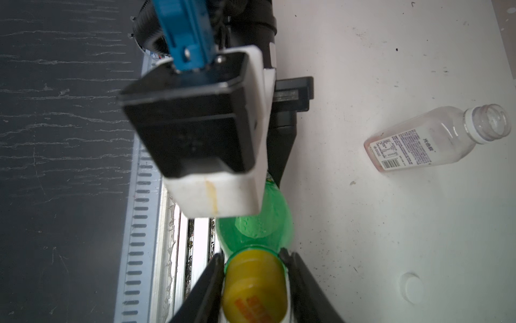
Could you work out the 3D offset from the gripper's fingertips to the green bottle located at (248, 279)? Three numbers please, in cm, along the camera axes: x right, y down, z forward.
(-0.4, -0.4, -2.0)
